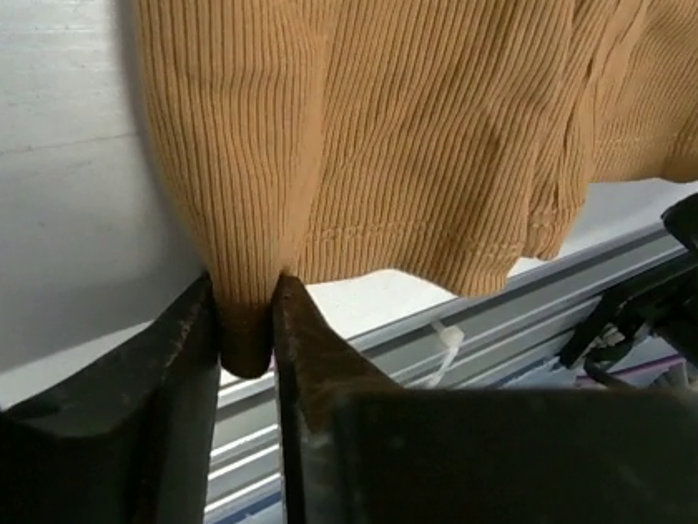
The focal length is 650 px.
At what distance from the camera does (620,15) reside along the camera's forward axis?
0.143m

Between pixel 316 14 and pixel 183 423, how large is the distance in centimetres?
6.8

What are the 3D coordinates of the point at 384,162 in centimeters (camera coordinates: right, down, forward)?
(0.7, -2.1, 13.9)

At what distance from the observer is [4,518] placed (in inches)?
1.56

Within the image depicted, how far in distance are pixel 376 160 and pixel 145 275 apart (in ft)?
0.177

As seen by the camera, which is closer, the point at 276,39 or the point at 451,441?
the point at 451,441

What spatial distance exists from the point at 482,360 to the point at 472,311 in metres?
0.053

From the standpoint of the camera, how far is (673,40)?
17.3 centimetres

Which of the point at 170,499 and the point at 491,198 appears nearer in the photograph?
the point at 170,499

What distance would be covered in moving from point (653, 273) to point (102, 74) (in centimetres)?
35.8

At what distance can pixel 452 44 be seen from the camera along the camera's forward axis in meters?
0.123

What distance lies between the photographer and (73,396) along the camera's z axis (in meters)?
0.076

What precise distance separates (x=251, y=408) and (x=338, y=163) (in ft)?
0.387

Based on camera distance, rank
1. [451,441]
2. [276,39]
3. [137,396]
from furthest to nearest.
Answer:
[276,39]
[137,396]
[451,441]

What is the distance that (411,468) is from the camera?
3.4cm

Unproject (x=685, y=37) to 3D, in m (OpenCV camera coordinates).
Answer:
(0.086, -0.058, 0.174)

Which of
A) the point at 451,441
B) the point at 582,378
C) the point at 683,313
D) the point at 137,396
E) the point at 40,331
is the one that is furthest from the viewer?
the point at 582,378

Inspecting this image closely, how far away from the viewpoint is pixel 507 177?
143 mm

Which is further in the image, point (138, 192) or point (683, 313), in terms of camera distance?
point (683, 313)

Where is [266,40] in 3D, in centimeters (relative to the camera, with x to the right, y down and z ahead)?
(-1.3, -3.4, 9.8)

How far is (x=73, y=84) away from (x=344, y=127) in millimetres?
53

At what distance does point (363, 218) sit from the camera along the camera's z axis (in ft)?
0.480

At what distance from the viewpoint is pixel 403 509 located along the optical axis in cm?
3.3
